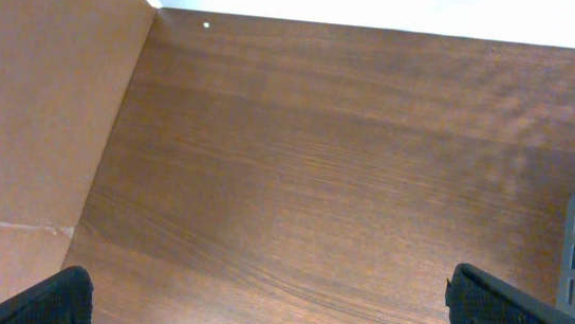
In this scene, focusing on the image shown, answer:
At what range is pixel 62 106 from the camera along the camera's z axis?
0.492m

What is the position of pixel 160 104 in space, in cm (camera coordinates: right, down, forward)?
(-21.8, -9.8, 58.4)

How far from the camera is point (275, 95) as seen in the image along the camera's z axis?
1.791 feet

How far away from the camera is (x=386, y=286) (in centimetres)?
44.4

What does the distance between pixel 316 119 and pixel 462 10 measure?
0.802 feet

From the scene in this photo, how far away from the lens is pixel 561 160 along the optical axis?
1.454ft

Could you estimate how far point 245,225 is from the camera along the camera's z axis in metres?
0.501

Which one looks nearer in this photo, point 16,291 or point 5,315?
point 5,315

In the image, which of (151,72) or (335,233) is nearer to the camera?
(335,233)

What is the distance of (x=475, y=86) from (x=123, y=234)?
57.3 centimetres

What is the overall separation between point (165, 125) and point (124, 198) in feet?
0.446

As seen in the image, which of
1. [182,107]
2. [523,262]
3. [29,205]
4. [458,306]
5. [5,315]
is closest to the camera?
[5,315]

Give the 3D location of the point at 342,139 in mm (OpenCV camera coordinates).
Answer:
(81, -33, 507)

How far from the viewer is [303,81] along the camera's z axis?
543 millimetres

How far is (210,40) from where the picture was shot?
59.8cm

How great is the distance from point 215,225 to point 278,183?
0.113 meters

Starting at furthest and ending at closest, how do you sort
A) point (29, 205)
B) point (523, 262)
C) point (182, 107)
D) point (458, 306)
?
point (182, 107), point (29, 205), point (523, 262), point (458, 306)

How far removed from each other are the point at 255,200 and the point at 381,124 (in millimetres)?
215

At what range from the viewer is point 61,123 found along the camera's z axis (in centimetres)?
49.6

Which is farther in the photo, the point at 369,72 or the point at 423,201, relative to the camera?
the point at 369,72

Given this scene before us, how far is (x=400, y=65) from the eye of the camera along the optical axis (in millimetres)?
519

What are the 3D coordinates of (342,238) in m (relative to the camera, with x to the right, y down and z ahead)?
(0.076, 0.105, 0.471)

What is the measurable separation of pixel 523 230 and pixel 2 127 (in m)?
0.664
